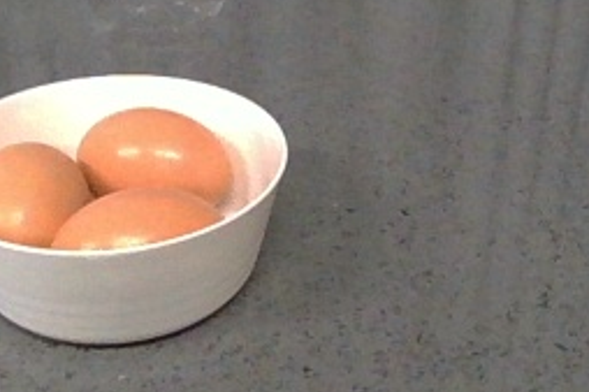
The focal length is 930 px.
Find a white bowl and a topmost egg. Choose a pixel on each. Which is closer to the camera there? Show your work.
White bowl: at (128, 295), depth ≈ 27.4 cm
Topmost egg: at (140, 147), depth ≈ 33.0 cm
Depths: 27.4 < 33.0
Closer to the camera: white bowl
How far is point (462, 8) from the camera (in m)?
0.568
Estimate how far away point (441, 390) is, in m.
0.279
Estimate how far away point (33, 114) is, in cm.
34.2
